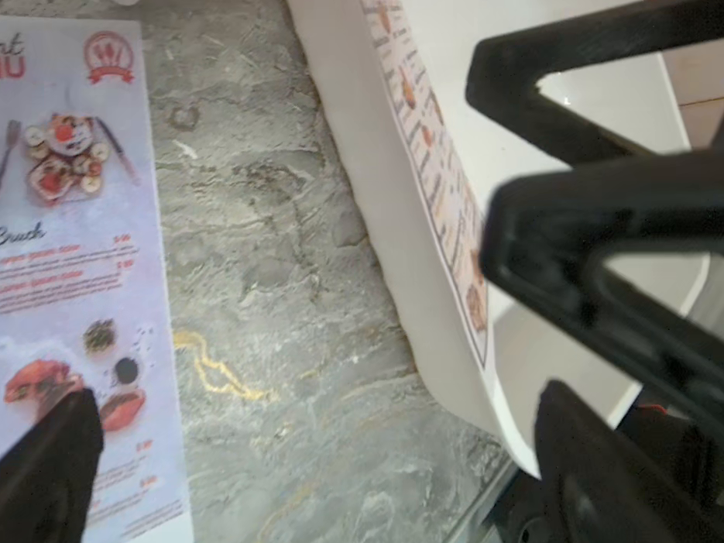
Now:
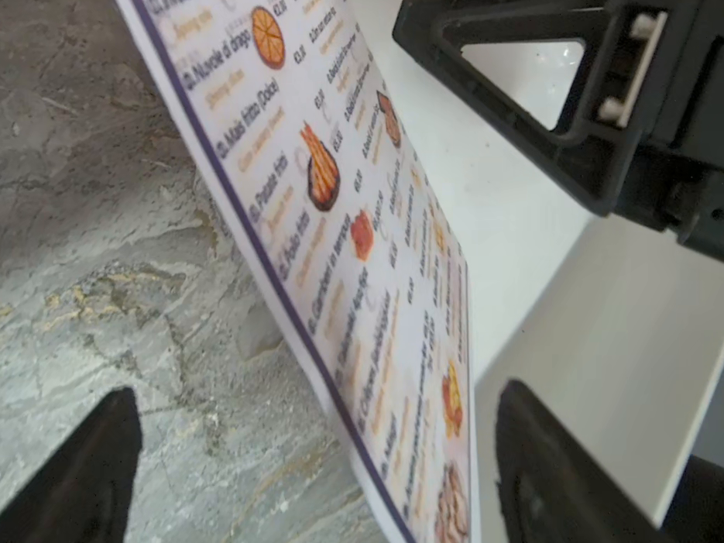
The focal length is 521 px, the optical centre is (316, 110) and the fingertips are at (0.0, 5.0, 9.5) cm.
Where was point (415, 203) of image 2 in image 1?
[455, 168]
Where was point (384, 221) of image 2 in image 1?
[445, 173]
